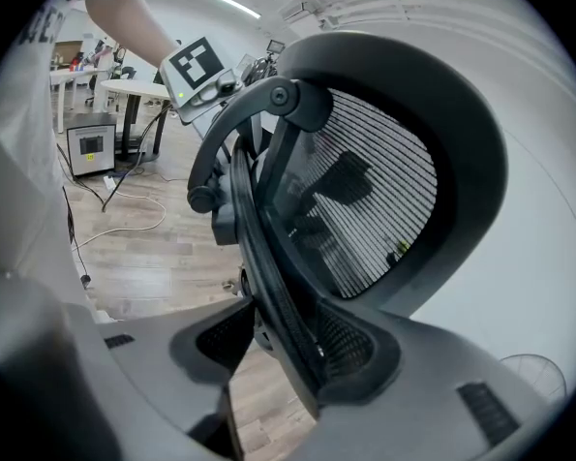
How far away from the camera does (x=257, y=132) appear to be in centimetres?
21.6

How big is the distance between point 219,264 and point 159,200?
2.497ft

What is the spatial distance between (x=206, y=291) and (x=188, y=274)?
161 millimetres

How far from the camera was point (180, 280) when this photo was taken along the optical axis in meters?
0.761

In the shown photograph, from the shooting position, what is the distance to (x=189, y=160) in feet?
4.882

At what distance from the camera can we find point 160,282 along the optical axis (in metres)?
0.672

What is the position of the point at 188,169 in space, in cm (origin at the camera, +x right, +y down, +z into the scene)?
(-114.9, -69.9, 139.3)

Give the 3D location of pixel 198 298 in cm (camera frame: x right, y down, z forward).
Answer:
(-54.4, 42.4, 76.9)

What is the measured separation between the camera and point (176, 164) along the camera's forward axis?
52.11 inches

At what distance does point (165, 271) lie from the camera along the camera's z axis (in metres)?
0.727

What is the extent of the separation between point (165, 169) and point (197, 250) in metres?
1.040

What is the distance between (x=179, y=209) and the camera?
1049mm

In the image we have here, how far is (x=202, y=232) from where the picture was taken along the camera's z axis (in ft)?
3.506

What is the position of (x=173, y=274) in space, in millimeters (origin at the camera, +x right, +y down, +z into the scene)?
(-711, 282, 753)

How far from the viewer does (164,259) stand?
2.515ft
